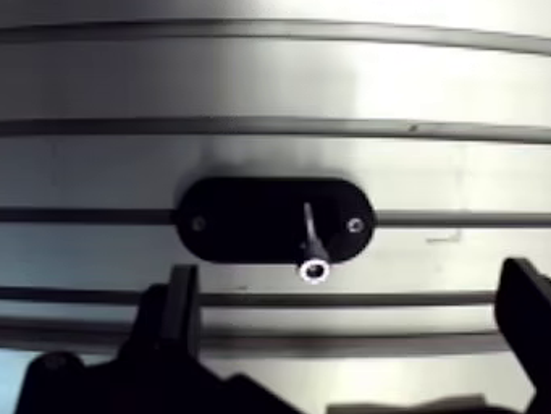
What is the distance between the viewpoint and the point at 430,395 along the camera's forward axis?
36.8cm

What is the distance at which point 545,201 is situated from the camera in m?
0.337

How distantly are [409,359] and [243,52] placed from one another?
0.201 m

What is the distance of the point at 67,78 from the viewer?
0.302 m

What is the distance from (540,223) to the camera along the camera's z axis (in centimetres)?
34.4

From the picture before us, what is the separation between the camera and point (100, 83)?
30.4 cm

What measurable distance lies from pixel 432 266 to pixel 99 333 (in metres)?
0.199

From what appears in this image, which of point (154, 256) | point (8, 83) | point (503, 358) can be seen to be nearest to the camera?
point (8, 83)

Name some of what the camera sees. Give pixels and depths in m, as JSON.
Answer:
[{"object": "black oval holder plate", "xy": [239, 217], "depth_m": 0.319}]

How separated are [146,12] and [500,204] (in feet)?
0.714

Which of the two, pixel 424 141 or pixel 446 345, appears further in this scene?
pixel 446 345

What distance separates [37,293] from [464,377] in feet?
0.865

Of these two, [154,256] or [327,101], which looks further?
[154,256]

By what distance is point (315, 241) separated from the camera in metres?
0.296

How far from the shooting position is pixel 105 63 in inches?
11.85

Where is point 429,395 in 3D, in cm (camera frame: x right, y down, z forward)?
(9.7, 11.7, 36.8)

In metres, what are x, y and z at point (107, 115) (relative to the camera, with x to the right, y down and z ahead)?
(-0.086, -0.047, 0.309)

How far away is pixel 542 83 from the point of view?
0.314m
